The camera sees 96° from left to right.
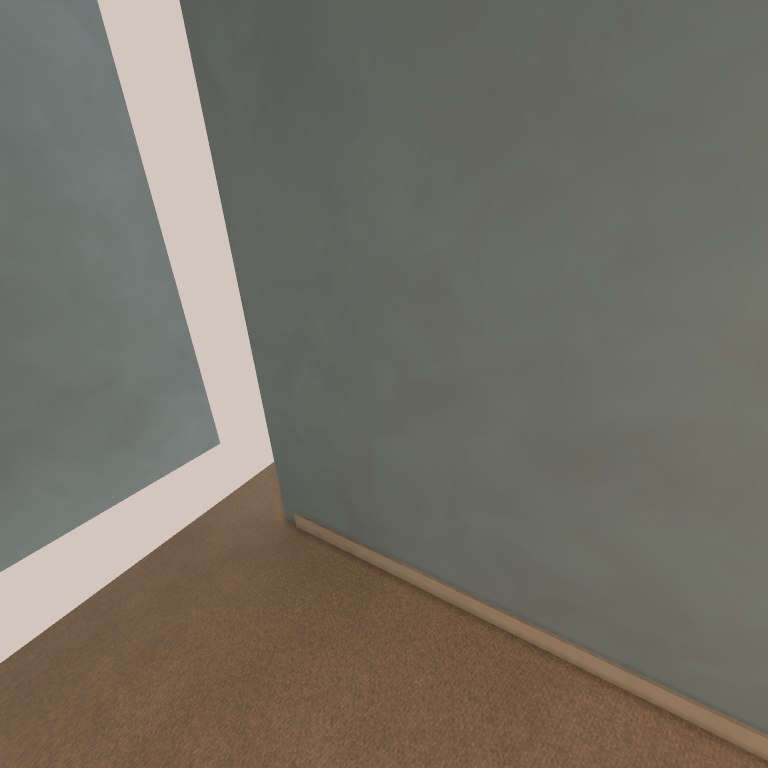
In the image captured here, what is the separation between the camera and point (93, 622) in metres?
1.568

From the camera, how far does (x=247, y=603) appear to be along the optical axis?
5.325 ft

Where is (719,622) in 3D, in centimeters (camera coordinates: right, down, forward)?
(100.5, 71.5, 102.2)

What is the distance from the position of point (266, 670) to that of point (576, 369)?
1.617 m

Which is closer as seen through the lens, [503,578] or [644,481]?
[644,481]

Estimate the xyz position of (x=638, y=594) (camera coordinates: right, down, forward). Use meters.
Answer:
(0.835, 0.690, 1.119)

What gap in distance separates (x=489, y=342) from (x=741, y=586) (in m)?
0.973

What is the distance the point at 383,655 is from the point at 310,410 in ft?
3.504

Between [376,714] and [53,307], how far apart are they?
2.437 metres

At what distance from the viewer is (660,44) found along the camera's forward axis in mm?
664

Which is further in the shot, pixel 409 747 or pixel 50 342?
pixel 50 342

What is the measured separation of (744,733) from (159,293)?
3.371 m

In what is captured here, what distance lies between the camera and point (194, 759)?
45.08 inches

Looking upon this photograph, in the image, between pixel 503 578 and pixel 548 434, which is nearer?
pixel 548 434

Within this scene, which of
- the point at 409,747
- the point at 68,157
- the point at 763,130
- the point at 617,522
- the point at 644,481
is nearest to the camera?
the point at 763,130

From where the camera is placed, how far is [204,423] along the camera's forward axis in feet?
8.924

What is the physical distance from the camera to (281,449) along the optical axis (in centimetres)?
183.8

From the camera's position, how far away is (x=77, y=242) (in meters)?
1.861

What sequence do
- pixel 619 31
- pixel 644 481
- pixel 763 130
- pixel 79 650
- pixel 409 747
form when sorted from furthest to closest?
1. pixel 79 650
2. pixel 409 747
3. pixel 644 481
4. pixel 619 31
5. pixel 763 130

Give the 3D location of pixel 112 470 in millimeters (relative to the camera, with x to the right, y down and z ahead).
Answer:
(-1756, 559, 2207)

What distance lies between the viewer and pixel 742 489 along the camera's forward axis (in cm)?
86.9

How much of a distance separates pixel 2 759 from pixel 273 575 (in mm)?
985

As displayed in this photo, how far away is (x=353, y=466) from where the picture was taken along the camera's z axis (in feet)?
5.228
